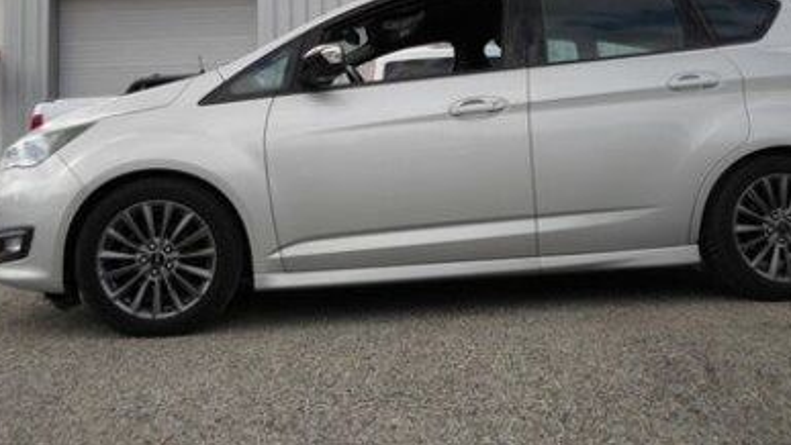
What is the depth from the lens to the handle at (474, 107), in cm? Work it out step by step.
Opposite edges: (448, 108), (507, 102)
Physical size across the line of sight ≈ 24.7 cm
Apparent size = sqrt((507 - 448)^2 + (108 - 102)^2) = 59 px
Focal length ≈ 710 px
Distance from the camera = focal length * physical size / apparent size = 710 * 24.7 / 59 = 297.2 cm
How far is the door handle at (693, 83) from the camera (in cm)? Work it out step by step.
Opposite edges: (666, 85), (719, 81)
Physical size across the line of sight ≈ 23.1 cm
Apparent size = sqrt((719 - 666)^2 + (85 - 81)^2) = 53 px
Distance from the camera = focal length * physical size / apparent size = 710 * 23.1 / 53 = 309.5 cm
